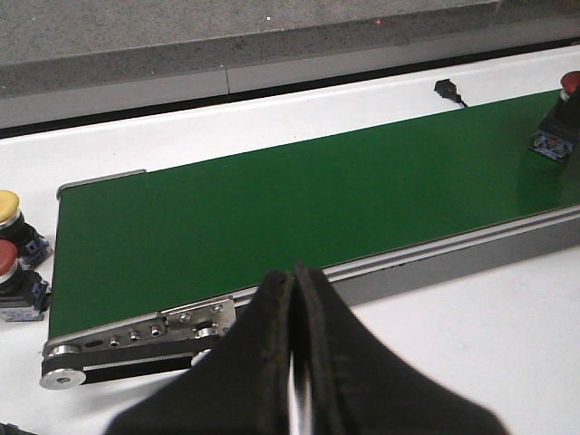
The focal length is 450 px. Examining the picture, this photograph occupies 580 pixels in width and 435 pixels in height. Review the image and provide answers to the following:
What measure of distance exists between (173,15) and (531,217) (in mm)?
478

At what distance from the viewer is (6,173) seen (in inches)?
20.43

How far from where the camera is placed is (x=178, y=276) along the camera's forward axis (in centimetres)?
34.6

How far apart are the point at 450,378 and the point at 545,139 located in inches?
9.34

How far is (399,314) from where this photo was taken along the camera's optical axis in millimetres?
402

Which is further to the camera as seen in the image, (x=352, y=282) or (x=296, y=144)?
(x=296, y=144)

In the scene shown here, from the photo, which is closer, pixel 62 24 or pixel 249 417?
pixel 249 417

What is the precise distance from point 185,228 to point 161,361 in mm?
106

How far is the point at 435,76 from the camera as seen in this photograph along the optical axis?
2.141ft

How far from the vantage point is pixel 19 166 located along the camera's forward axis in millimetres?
527

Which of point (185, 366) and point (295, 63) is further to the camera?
point (295, 63)

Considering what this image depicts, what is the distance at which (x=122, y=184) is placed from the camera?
41.2cm

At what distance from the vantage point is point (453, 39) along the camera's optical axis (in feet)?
2.091

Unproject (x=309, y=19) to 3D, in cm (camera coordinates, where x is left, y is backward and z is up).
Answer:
(-2.4, -58.0, 23.2)

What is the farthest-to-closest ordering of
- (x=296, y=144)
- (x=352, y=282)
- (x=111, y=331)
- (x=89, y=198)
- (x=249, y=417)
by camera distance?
(x=296, y=144), (x=89, y=198), (x=352, y=282), (x=111, y=331), (x=249, y=417)

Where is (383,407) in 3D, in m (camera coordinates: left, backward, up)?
(-0.012, -0.056, -0.026)

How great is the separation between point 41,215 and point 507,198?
464 millimetres

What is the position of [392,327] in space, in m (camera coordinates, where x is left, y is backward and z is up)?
(-0.090, -0.394, -0.113)

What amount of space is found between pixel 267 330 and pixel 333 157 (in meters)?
0.365

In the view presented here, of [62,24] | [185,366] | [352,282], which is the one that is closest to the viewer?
[185,366]

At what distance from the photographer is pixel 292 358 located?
10.7 centimetres

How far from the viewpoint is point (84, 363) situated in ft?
0.990

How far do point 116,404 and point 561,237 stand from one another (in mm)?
416
